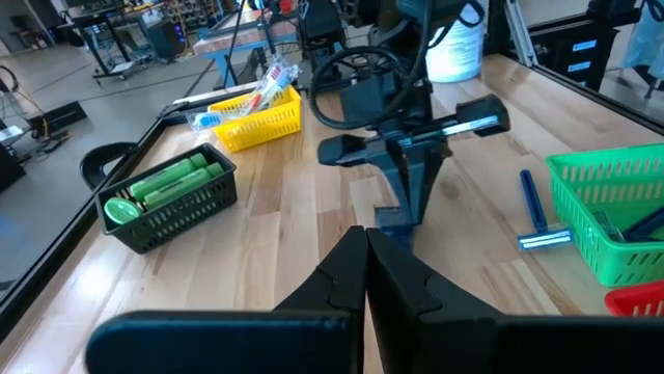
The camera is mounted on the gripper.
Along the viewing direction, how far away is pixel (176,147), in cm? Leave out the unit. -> 62.9
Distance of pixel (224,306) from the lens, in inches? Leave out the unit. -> 12.1
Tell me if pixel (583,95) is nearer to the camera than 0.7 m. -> Yes
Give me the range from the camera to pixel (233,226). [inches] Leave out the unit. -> 15.8
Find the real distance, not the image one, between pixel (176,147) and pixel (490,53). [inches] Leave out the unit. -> 25.9
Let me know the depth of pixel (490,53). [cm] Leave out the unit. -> 69.6
